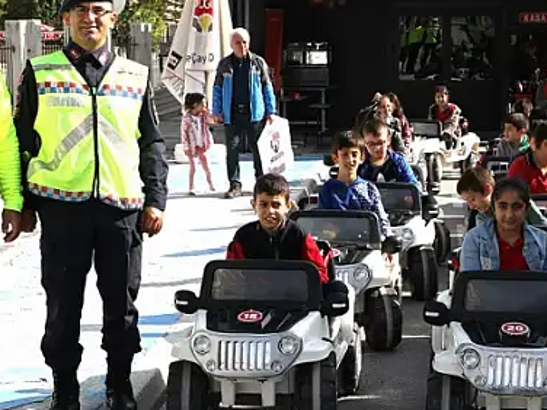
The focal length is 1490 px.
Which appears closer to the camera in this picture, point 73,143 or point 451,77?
point 73,143

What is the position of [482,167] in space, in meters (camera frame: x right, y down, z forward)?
(1.43, -0.26, 10.18)

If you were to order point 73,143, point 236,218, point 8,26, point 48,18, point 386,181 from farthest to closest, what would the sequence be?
point 48,18, point 8,26, point 236,218, point 386,181, point 73,143

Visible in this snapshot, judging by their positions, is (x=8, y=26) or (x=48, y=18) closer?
(x=8, y=26)

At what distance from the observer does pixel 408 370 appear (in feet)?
29.5

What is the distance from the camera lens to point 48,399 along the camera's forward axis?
26.1ft

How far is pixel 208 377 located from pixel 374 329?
7.94ft

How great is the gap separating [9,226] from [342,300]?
64.5 inches

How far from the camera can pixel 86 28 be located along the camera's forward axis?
23.5ft

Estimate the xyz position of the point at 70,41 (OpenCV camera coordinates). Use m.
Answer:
(-0.98, -0.80, 7.40)

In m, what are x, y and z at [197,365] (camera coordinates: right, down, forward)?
(-0.36, 0.77, 7.18)

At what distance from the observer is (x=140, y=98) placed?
24.4 feet

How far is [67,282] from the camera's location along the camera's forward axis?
7.33 meters

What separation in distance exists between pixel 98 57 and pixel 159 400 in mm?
2076

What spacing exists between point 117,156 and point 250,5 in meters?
20.1

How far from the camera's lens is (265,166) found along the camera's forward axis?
16.8 metres

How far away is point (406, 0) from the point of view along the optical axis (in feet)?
90.8

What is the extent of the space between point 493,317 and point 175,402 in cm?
159

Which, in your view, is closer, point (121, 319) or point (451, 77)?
point (121, 319)

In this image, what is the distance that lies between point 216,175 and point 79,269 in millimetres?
13419

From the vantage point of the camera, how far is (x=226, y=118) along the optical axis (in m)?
17.8

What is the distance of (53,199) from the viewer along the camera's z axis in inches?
285

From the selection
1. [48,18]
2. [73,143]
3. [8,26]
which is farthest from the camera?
[48,18]
